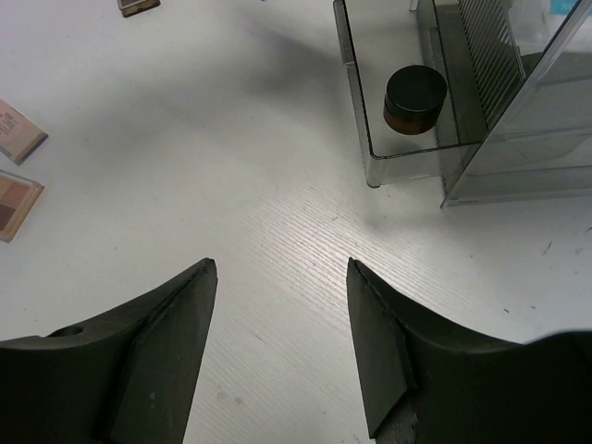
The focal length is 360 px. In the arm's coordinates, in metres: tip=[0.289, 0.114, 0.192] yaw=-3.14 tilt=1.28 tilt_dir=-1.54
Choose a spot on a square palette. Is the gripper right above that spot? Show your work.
Square palette: pixel (19, 191)
Where the gripper would land: (310, 325)
Offset right in the image ≈ -0.320 m
Offset up in the image ≈ 0.143 m
Image right, in the arm's axes = (cos(yaw), sin(yaw)) = (cos(-3.14), sin(-3.14)) = (-1.000, -0.002)
Image up, in the arm's axes = (-sin(yaw), cos(yaw)) = (0.002, -1.000)
Move = offset right × image right + offset up × image up = -0.320 × (-1.000, -0.002) + 0.143 × (0.002, -1.000) = (0.320, -0.142) m
Target = tip + move = (0.289, 0.114) + (0.320, -0.142) = (0.609, -0.028) m
Length of the move = √(0.320² + (-0.142)²) = 0.350 m
Lined up (within 0.02 m)? 0.350 ≥ 0.02, so no
